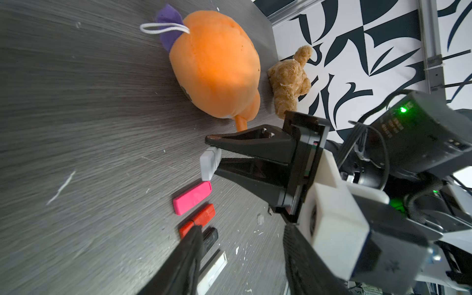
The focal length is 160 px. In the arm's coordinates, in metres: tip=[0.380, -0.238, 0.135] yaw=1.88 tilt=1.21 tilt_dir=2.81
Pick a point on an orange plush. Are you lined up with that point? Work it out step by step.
Orange plush: pixel (213, 56)
Spot straight below the gripper: (240, 235)
Offset right in the image ≈ -0.001 m
Offset up in the image ≈ 0.144 m
Image right, in the arm's axes = (cos(yaw), sin(yaw)) = (cos(1.88), sin(1.88)) = (-0.304, 0.953)
Image up, in the arm's axes = (-sin(yaw), cos(yaw)) = (-0.953, -0.304)
Move = offset right · image right + offset up · image up = -0.001 · (-0.304, 0.953) + 0.144 · (-0.953, -0.304) = (-0.137, -0.045) m
Target = tip + move = (0.380, -0.238) + (-0.137, -0.045) = (0.243, -0.283) m
Distance to move = √((-0.137)² + (-0.045)²) = 0.144 m
Lined up (within 0.02 m)? 0.144 ≥ 0.02, so no
